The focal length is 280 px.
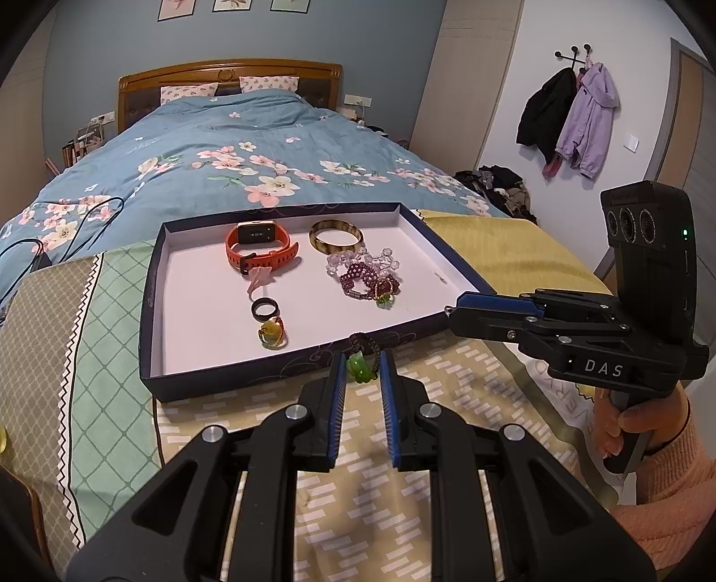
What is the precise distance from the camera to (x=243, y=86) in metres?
1.425

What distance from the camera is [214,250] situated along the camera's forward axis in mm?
258

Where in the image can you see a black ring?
(265,308)

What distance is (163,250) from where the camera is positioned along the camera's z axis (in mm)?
222

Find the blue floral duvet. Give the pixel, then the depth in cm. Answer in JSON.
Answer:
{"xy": [224, 170], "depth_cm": 51.9}

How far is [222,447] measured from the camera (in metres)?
0.062

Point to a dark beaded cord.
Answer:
[359,366]

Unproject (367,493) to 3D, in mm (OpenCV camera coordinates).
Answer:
(5, 117, 129)

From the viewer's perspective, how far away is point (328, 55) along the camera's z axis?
1.607 m

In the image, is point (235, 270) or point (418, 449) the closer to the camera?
point (418, 449)

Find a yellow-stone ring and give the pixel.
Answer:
[271,334]

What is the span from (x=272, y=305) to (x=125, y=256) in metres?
0.193

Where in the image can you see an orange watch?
(258, 251)

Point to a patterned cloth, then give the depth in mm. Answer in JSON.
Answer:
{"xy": [403, 515], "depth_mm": 120}

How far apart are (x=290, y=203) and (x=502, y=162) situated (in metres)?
1.763

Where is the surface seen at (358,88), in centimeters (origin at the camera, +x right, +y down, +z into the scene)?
(-0.6, -173.7, 191.3)

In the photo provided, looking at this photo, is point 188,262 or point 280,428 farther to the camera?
point 188,262

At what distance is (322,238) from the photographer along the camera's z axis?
0.309m

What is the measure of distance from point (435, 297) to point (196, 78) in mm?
2197

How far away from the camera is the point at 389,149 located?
1095 millimetres

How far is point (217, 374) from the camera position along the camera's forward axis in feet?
0.467

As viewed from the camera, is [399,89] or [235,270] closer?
[235,270]

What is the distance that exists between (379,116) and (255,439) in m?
2.690
